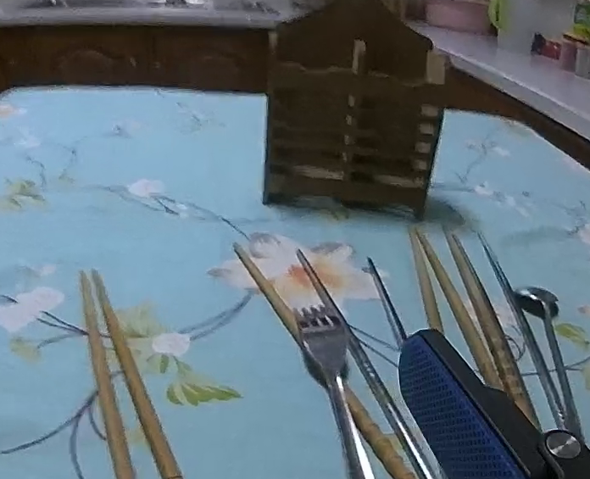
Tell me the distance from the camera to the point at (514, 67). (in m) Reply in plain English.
The point at (514, 67) sits 1.045 meters from the camera.
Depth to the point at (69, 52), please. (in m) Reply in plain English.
The distance from the camera to the point at (69, 52) comes out to 1.280 meters.
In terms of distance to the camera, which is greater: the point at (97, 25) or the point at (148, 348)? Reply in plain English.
From the camera's viewpoint, the farther of the point at (97, 25) and the point at (148, 348) is the point at (97, 25).
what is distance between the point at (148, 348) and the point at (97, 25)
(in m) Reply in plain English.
Going straight from the point at (148, 348) to the point at (97, 25) covers 1.265 meters.
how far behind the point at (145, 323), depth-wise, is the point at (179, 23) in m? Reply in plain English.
The point at (179, 23) is farther from the camera than the point at (145, 323) by 1.019 meters.
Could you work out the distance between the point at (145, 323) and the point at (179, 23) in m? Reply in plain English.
As the crow flies, the point at (145, 323) to the point at (179, 23) is 1.217 meters.
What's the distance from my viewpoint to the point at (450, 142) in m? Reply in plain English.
In camera coordinates, the point at (450, 142) has a depth of 0.651 meters.
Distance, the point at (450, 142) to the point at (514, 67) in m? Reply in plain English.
The real-world distance between the point at (450, 142) and the point at (514, 67) is approximately 0.548 meters.
